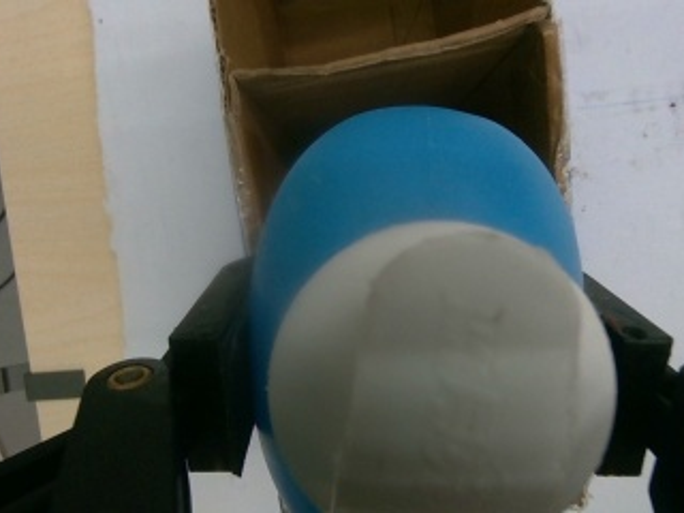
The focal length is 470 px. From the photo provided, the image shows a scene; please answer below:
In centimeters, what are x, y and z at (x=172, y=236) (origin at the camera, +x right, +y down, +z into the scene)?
(-11.4, -1.4, 31.4)

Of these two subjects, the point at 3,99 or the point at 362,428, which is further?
the point at 3,99

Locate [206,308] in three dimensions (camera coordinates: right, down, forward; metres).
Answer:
(-0.023, 0.009, 0.080)

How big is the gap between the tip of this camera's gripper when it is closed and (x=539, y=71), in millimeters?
84

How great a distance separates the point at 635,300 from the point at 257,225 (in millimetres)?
271

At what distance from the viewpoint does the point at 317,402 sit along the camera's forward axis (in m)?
0.061

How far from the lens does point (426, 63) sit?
147mm

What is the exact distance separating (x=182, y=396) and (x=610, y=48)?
1.082ft

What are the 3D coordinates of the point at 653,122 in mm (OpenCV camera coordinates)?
(199, -85, 290)

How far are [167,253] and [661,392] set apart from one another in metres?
0.297

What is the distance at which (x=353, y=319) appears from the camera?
0.197ft

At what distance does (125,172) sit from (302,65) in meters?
0.138

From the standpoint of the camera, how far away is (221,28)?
13.6 centimetres

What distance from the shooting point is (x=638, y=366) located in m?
0.072

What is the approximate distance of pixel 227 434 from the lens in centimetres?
7.3

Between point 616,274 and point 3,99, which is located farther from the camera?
point 3,99

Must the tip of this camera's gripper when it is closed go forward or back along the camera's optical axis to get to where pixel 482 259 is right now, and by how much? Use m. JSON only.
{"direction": "back", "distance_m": 0.053}

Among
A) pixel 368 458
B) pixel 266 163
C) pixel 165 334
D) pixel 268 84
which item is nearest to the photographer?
pixel 368 458

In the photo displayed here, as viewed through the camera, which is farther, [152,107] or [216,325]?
[152,107]

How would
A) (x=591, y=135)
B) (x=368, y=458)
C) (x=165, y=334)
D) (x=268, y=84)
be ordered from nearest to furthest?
(x=368, y=458), (x=268, y=84), (x=591, y=135), (x=165, y=334)

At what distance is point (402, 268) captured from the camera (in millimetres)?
60

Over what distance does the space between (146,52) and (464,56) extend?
9.48 inches

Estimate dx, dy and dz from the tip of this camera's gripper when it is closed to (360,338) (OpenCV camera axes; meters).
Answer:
(-0.009, 0.003, -0.054)

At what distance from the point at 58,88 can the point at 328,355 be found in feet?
1.148

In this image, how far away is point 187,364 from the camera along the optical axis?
2.82 inches

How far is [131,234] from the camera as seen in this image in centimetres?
31.5

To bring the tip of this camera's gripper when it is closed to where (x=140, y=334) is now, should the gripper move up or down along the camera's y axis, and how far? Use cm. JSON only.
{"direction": "down", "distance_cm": 4.7}
